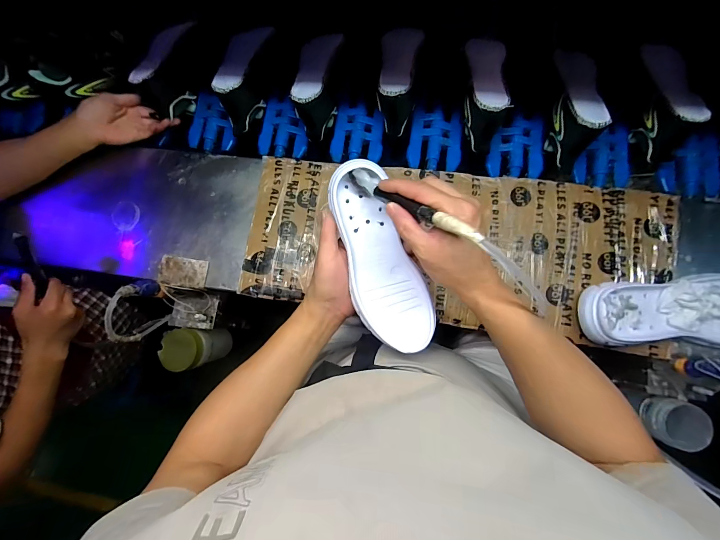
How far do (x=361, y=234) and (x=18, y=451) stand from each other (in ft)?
2.03

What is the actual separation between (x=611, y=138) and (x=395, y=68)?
1.268 feet

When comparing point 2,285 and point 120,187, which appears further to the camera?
point 2,285

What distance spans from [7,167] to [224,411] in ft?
2.21

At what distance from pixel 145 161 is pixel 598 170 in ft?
2.62

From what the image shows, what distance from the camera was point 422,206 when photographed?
1.032 ft

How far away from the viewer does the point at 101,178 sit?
60.6 centimetres

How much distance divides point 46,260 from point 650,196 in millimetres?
979

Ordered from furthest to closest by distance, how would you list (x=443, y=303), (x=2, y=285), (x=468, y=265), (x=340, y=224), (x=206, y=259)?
(x=2, y=285), (x=206, y=259), (x=443, y=303), (x=340, y=224), (x=468, y=265)

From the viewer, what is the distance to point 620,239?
1.683ft

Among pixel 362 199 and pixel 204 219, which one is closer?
pixel 362 199

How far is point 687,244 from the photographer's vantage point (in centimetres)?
51.2

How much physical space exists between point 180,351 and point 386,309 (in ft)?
1.34

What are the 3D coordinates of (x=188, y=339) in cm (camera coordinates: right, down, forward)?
(-30.9, 12.5, 60.2)

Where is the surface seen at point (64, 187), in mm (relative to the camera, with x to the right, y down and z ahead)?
(-527, -146, 595)

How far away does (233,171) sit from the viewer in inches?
23.57

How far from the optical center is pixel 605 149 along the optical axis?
0.57m

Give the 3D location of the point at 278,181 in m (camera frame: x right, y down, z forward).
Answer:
(-0.140, -0.151, 0.573)

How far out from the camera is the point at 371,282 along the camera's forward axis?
406 mm

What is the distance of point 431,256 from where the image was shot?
0.32 m

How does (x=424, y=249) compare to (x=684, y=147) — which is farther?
(x=684, y=147)

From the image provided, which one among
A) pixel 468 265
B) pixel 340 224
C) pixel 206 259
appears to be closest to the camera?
pixel 468 265

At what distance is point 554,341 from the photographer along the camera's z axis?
320 mm
